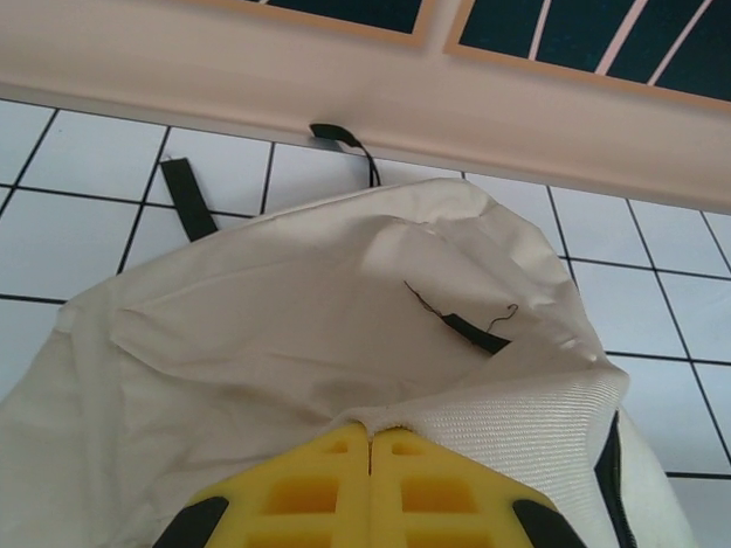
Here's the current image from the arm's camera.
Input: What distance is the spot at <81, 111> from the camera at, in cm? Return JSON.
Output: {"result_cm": 44}
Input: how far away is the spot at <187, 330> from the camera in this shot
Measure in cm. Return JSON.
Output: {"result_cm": 31}
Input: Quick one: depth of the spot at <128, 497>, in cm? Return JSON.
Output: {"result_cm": 26}
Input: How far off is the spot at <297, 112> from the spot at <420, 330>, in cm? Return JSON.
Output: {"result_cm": 27}
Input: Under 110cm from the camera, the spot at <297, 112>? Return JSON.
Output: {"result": true}
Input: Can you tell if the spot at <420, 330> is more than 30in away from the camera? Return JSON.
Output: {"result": false}
